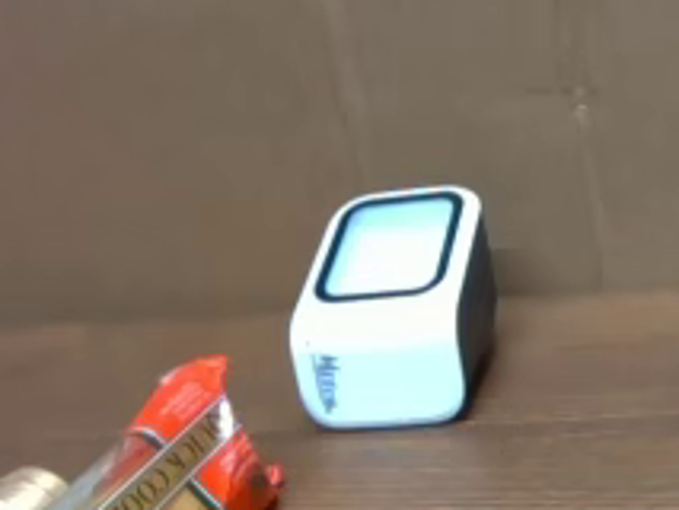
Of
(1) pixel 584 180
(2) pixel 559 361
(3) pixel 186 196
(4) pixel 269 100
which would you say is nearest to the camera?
(2) pixel 559 361

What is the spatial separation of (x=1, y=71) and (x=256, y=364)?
0.925 feet

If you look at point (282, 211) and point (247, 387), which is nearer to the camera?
point (247, 387)

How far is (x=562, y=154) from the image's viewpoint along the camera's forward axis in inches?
24.49

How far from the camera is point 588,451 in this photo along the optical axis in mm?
466

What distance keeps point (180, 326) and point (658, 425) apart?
38.9 cm

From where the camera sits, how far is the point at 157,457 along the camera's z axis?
1.456ft

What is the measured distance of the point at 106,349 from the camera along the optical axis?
75.6 centimetres

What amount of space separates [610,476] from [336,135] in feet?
1.061

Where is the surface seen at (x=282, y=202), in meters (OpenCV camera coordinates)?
(-0.034, -0.034, 0.727)

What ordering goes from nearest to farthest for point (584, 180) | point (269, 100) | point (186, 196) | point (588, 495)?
point (588, 495) → point (584, 180) → point (269, 100) → point (186, 196)

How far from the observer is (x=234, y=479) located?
0.465 metres

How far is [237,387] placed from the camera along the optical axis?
2.103 feet

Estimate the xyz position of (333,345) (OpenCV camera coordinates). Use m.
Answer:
(-0.001, 0.046, 0.532)

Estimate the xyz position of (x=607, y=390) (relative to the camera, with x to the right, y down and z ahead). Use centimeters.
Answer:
(13.6, 6.9, 51.5)

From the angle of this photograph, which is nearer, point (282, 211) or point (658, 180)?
point (658, 180)

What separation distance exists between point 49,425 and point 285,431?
162 millimetres

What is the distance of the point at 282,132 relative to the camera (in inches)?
27.76

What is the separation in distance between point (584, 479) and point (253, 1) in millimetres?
378

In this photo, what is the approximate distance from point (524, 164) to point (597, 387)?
0.170m

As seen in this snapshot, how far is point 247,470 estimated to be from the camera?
0.474 m

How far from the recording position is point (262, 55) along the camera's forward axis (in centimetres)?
68.9

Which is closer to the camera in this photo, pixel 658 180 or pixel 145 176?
pixel 658 180
